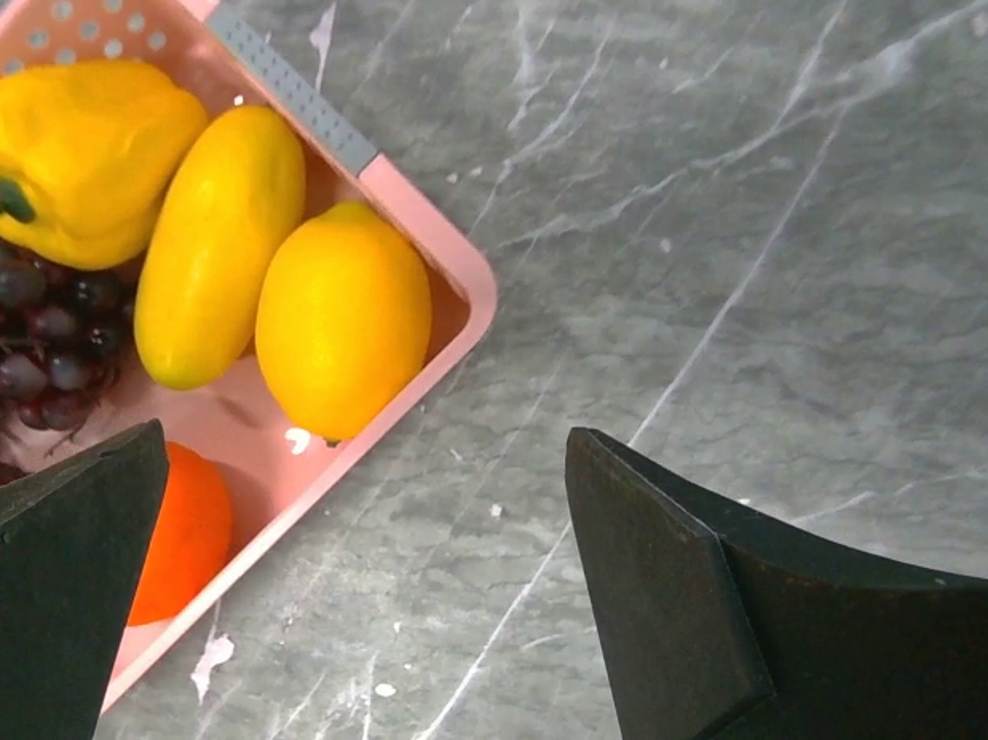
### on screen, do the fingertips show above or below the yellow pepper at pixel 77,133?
Below

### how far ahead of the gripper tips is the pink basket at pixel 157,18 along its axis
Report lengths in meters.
0.216 m

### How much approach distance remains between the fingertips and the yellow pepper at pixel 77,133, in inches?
5.4 in

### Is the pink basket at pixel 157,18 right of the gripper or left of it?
Left

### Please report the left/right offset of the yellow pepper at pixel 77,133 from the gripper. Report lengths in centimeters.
Left 10.8 cm

